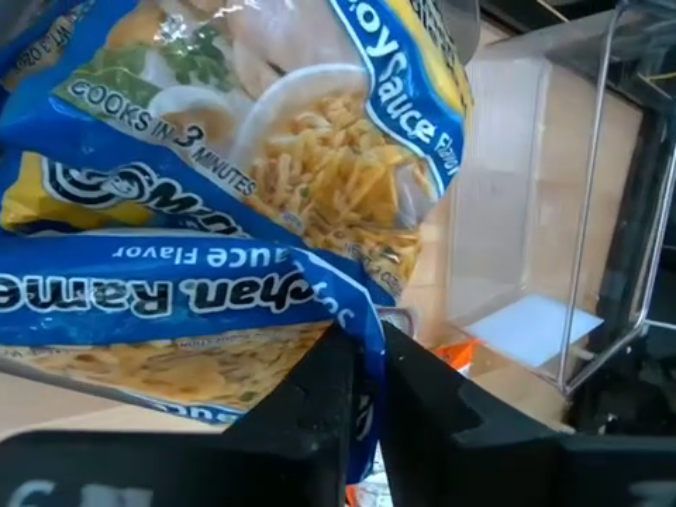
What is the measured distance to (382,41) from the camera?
0.353 feet

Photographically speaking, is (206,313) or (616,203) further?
(616,203)

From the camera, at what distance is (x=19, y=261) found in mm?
83

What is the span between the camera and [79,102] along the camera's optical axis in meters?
0.09

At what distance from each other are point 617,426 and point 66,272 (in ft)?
2.24

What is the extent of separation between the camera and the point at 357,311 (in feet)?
0.29

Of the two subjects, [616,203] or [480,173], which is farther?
[616,203]

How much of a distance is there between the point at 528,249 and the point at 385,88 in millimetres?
390

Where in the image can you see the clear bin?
(593,211)

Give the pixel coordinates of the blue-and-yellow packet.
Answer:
(128, 304)

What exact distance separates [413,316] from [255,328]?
0.27 meters

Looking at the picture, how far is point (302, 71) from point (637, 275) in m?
0.66

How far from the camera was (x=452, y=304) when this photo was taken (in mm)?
387

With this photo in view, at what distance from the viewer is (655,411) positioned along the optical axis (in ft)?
1.86

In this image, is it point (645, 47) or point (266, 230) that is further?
point (645, 47)

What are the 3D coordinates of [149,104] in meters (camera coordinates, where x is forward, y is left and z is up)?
(0.092, 0.039, 0.031)

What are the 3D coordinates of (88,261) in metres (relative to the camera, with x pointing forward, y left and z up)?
(0.085, 0.048, -0.002)

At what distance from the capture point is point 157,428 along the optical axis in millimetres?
230

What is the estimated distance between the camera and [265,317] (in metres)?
0.10
